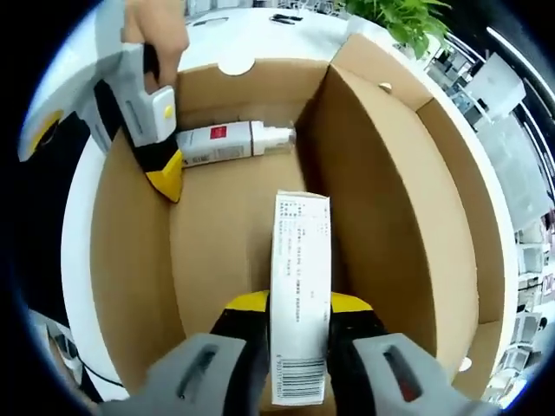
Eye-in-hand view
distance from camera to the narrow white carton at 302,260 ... 8.6 cm
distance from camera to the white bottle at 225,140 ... 14.5 cm
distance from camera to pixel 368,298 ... 11.3 cm
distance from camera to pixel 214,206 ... 15.3 cm
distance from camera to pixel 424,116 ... 16.3 cm
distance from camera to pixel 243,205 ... 15.7 cm
